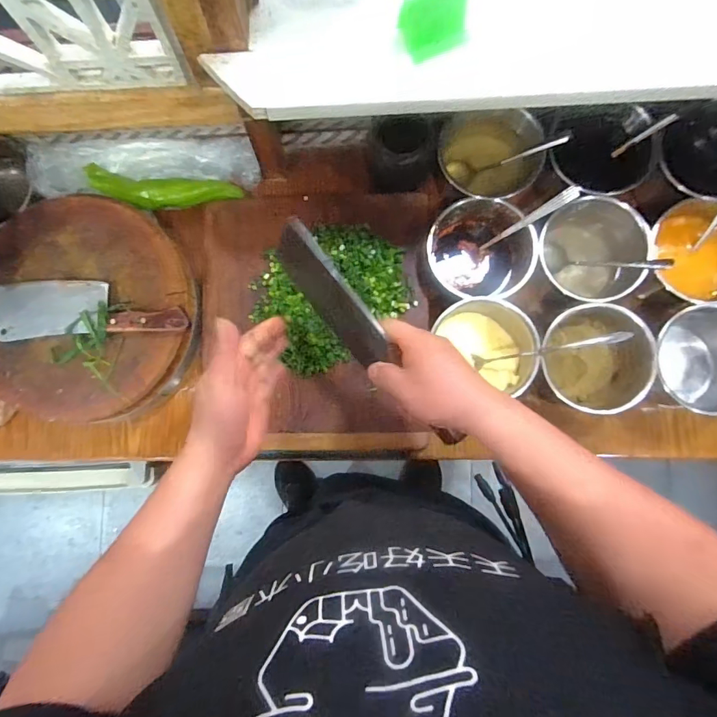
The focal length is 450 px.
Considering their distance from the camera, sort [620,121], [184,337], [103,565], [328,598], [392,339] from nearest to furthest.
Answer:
[328,598]
[103,565]
[392,339]
[184,337]
[620,121]

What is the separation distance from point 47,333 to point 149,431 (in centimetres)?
18.3

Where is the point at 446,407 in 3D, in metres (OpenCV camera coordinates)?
(0.076, 0.045, 0.401)

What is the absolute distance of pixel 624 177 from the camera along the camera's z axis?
63.0cm

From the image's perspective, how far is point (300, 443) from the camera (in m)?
0.577

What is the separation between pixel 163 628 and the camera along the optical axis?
352 mm

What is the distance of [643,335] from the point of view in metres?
0.578

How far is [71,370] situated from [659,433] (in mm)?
777

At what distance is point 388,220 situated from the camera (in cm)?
62.7

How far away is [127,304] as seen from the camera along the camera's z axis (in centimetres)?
55.7

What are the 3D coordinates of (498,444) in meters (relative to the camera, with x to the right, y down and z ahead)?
(0.115, 0.073, 0.382)

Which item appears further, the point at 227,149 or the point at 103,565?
the point at 227,149

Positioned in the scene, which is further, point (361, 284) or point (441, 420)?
point (361, 284)

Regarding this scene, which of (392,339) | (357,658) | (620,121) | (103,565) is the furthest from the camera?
(620,121)

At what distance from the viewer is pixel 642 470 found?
133.8 cm

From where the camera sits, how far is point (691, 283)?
0.647 m

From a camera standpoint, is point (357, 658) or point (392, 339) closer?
point (357, 658)

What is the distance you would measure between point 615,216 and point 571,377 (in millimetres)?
207

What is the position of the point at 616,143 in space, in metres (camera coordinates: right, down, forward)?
(0.332, -0.276, 0.629)

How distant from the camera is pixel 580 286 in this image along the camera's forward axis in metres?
0.647

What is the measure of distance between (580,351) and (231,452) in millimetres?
461

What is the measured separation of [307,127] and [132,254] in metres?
0.295

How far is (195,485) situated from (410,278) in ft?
1.260
